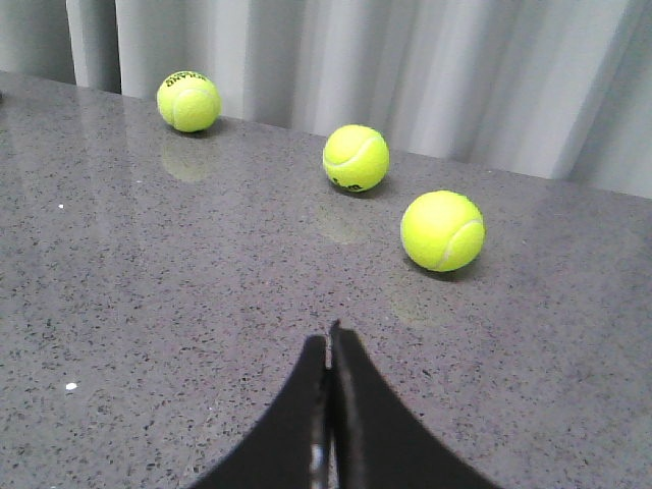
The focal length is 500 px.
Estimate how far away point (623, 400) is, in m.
0.334
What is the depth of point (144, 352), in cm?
31.0
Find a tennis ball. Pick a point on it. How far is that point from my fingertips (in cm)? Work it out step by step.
Where the fingertips would meet: pixel (335, 370), depth ≈ 11.7 cm
Tennis ball: pixel (442, 224), depth ≈ 39.0 cm
Ahead = object depth - fingertip depth = 39.0 - 11.7 = 27.3 cm
Right of the fingertips ≈ 9.0 cm
Down from the fingertips ≈ -3.8 cm
Distance = √(ahead² + right² + down²) = √(27.3² + 9.0² + (-3.8)²) = 29.0 cm
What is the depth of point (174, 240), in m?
0.408
